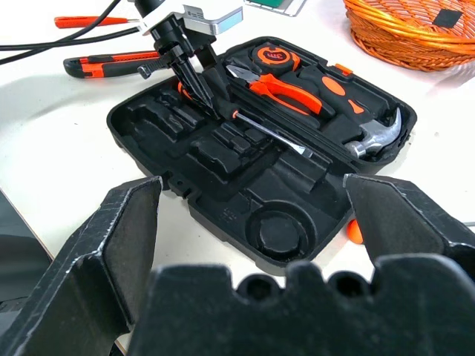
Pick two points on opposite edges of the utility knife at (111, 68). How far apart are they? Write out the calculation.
Physical size: about 3.1 cm
Endpoints: (110, 54), (112, 76)
Size in the image = sqrt((112 - 110)^2 + (76 - 54)^2) = 22 px
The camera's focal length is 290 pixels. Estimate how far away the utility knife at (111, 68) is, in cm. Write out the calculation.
Depth = focal length * physical size / size in the image = 290 * 3.1 / 22 = 40.9 cm
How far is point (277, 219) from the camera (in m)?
0.255
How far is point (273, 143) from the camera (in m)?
0.310
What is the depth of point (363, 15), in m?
0.446
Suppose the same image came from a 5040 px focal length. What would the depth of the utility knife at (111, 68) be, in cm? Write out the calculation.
Depth = focal length * physical size / size in the image = 5040 * 3.1 / 22 = 710.2 cm
